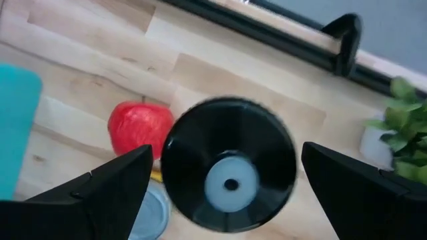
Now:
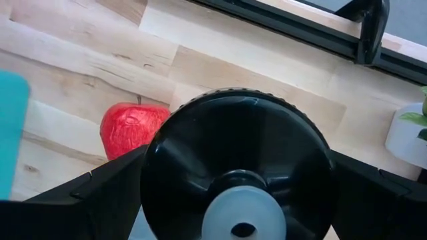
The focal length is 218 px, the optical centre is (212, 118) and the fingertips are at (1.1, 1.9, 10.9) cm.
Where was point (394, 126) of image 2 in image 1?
[367, 132]
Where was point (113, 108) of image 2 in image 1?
[120, 105]
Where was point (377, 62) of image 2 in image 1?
[352, 75]
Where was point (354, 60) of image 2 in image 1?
[333, 72]
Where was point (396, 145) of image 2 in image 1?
[368, 148]
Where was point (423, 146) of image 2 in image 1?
[388, 150]
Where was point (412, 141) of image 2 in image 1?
[380, 145]
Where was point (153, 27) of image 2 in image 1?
[158, 35]
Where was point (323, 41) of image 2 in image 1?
[307, 55]
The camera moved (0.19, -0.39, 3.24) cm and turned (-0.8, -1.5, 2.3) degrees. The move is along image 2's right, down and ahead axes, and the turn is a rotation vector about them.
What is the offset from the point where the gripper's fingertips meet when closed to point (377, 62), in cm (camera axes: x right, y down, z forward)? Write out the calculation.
In image 1: (352, 75)
Lens distortion: small
Without the rotation = (352, 75) rotated by (0.8, 1.5, -2.3) degrees = (359, 65)
Shift in x = 359 - 377 = -18 px
Pixels from centre = 359 - 212 = 147 px
Depth = (focal length * move right - pixels from centre * move ahead) / shift = (218 * 0.19 - 147 * 3.24) / (-18) = (41.42 - 476.28) / (-18) = -434.86 / (-18) = 24.2 cm
Right of the camera: about 18.6 cm
Down from the camera: about -6.4 cm
From the fingertips = (right, down, depth) - fingertips = (18.6, -6.4, 24.2) - (1.1, 1.9, 10.9) = (17.5, -8.3, 13.3) cm
Between the fingers? no
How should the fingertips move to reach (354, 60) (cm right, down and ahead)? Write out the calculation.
In image 1: (333, 72)
Lens distortion: small
Without the rotation = (333, 72) rotated by (0.8, 1.5, -2.3) degrees = (339, 63)
Shift in x = 339 - 354 = -15 px
Pixels from centre = 339 - 212 = 127 px
Depth = (focal length * move right - pixels from centre * move ahead) / shift = (218 * 0.19 - 127 * 3.24) / (-15) = (41.42 - 411.48) / (-15) = -370.06 / (-15) = 24.7 cm
Right of the camera: about 16.4 cm
Down from the camera: about -6.7 cm
From the fingertips = (right, down, depth) - fingertips = (16.4, -6.7, 24.7) - (1.1, 1.9, 10.9) = (15.3, -8.6, 13.8) cm
Between the fingers? no
